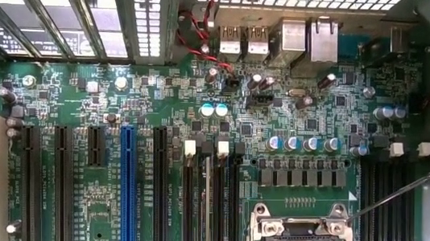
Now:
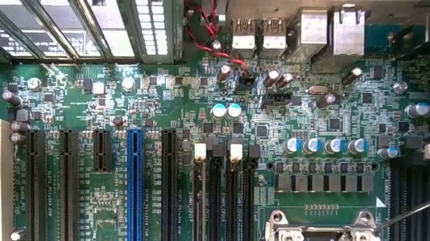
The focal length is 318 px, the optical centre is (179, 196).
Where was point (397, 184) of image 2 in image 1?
[366, 179]
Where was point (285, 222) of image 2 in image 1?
[267, 214]
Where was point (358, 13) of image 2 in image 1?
[332, 24]
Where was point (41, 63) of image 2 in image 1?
[35, 62]
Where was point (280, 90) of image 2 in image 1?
[263, 92]
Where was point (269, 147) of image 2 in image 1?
[253, 144]
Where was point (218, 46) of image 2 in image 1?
[206, 50]
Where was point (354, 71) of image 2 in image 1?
[329, 77]
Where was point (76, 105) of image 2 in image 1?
[70, 103]
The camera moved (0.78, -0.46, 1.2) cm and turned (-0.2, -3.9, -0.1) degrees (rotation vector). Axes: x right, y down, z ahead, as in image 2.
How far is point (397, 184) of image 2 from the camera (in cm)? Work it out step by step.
In image 1: (366, 179)
Lens distortion: small
Corrected for the turn = (366, 179) rotated by (0.2, 3.9, 0.1) degrees = (396, 177)
Shift in y = 177 − 184 = -7 px, too small to triangulate
Depth by eye ≈ 19.6 cm
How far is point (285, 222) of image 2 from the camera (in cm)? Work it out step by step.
In image 1: (267, 214)
Lens distortion: small
Corrected for the turn = (267, 214) rotated by (0.2, 3.9, 0.1) degrees = (291, 213)
Shift in y = 213 − 222 = -9 px, too small to triangulate
Depth by eye ≈ 19.8 cm
